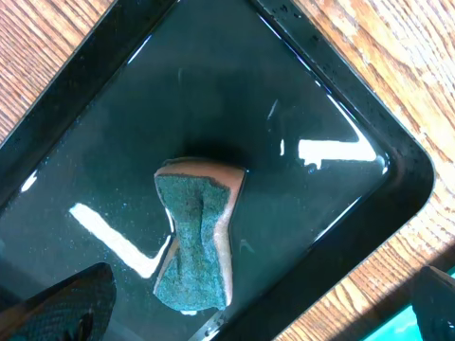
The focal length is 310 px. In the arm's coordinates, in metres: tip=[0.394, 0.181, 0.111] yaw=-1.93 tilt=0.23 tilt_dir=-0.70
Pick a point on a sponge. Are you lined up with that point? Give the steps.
Sponge: pixel (199, 184)
Where the gripper would land: (250, 181)
Error right in the picture ≈ -0.028 m
Error up in the picture ≈ 0.007 m
Picture right, in the arm's axes = (cos(yaw), sin(yaw)) = (cos(-1.93), sin(-1.93)) = (-0.352, -0.936)
Picture up, in the arm's axes = (-sin(yaw), cos(yaw)) = (0.936, -0.352)
Move = error right × picture right + error up × picture up = -0.028 × (-0.352, -0.936) + 0.007 × (0.936, -0.352) = (0.016, 0.024) m
Goal = tip + move = (0.394, 0.181) + (0.016, 0.024) = (0.410, 0.205) m
Distance to move = √(0.016² + 0.024²) = 0.029 m
Lined up (within 0.02 m)? 0.029 ≥ 0.02, so no
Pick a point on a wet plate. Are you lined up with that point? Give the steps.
Wet plate: pixel (218, 81)
Where the gripper would land: (250, 181)
Error right in the picture ≈ -0.019 m
Error up in the picture ≈ 0.063 m
Picture right, in the arm's axes = (cos(yaw), sin(yaw)) = (cos(-1.93), sin(-1.93)) = (-0.352, -0.936)
Picture up, in the arm's axes = (-sin(yaw), cos(yaw)) = (0.936, -0.352)
Move = error right × picture right + error up × picture up = -0.019 × (-0.352, -0.936) + 0.063 × (0.936, -0.352) = (0.066, -0.004) m
Goal = tip + move = (0.394, 0.181) + (0.066, -0.004) = (0.460, 0.177) m
Distance to move = √(0.066² + (-0.004)²) = 0.066 m
Lined up (within 0.02 m)? 0.066 ≥ 0.02, so no
